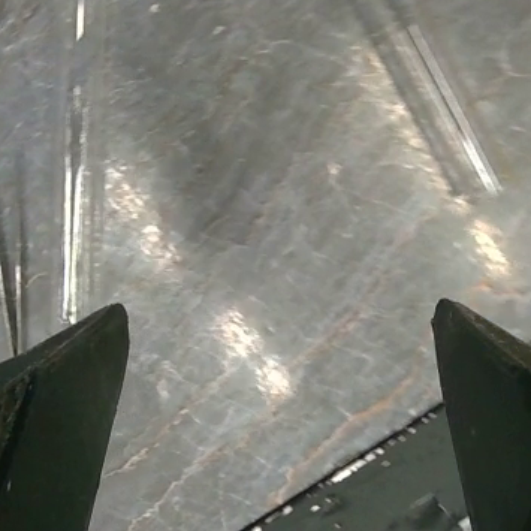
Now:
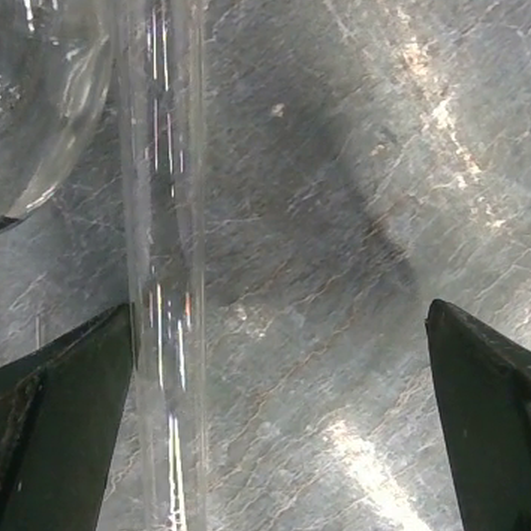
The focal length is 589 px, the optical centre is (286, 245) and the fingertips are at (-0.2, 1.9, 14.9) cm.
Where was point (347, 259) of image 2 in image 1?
[211, 105]
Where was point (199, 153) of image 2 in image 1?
[110, 38]
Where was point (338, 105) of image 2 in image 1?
[190, 3]
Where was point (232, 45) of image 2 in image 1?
out of view
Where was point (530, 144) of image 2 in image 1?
[314, 21]
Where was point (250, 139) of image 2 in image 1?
[140, 27]
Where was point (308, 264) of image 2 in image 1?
[187, 108]
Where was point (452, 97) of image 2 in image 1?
out of view
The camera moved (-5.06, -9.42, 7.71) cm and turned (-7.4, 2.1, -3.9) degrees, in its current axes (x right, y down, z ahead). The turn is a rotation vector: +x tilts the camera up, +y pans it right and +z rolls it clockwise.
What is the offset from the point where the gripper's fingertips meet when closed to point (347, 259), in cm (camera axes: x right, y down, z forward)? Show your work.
In image 1: (211, 105)
Lens distortion: small
Corrected for the turn = (211, 105) rotated by (7.4, -2.1, 3.9) degrees = (198, 15)
Shift in y = 15 - 259 = -244 px
Pixels from centre = 15 - 245 = -230 px
Depth = (focal length * move down - pixels from centre * move ahead) / shift = (589 * (-9.42) - (-230) * 7.71) / (-244) = (-5548.38 - (-1773.3)) / (-244) = -3775.08 / (-244) = 15.5 cm
Right of the camera = (x - centre x) * depth / focal length = (347 - 286) * 15.5 / 589 = 1.6 cm
Down from the camera = (y - centre y) * depth / focal length = (259 - 245) * 15.5 / 589 = 0.4 cm
From the fingertips = (right, down, depth) - fingertips = (1.6, 0.4, 15.5) - (-0.2, 1.9, 14.9) = (1.8, -1.5, 0.6) cm
Between the fingers? no
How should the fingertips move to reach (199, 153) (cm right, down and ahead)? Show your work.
In image 1: (110, 38)
Lens distortion: small
Corrected for the turn = (110, 38) rotated by (7.4, -2.1, 3.9) degrees = (93, -69)
Shift in y = -69 - 153 = -222 px
Pixels from centre = -69 - 245 = -314 px
Depth = (focal length * move down - pixels from centre * move ahead) / shift = (589 * (-9.42) - (-314) * 7.71) / (-222) = (-5548.38 - (-2420.94)) / (-222) = -3127.44 / (-222) = 14.1 cm
Right of the camera = (x - centre x) * depth / focal length = (199 - 286) * 14.1 / 589 = -2.1 cm
Down from the camera = (y - centre y) * depth / focal length = (153 - 245) * 14.1 / 589 = -2.2 cm
From the fingertips = (right, down, depth) - fingertips = (-2.1, -2.2, 14.1) - (-0.2, 1.9, 14.9) = (-1.9, -4.1, -0.8) cm
Between the fingers? no
